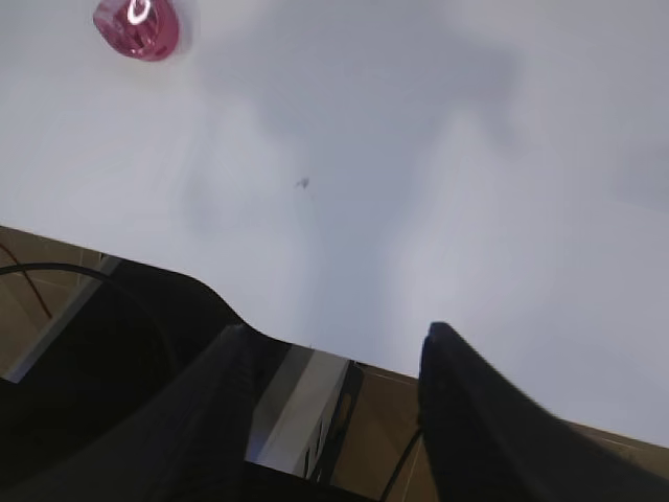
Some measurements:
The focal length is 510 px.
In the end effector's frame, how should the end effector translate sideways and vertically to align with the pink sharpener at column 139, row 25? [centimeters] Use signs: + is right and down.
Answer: [-9.6, -5.9]
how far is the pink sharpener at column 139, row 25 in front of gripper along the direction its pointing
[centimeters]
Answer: 19.3
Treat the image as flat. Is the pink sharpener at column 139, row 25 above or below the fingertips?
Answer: above
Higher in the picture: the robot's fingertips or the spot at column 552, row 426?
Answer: the robot's fingertips
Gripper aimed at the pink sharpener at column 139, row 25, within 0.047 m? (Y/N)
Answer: N
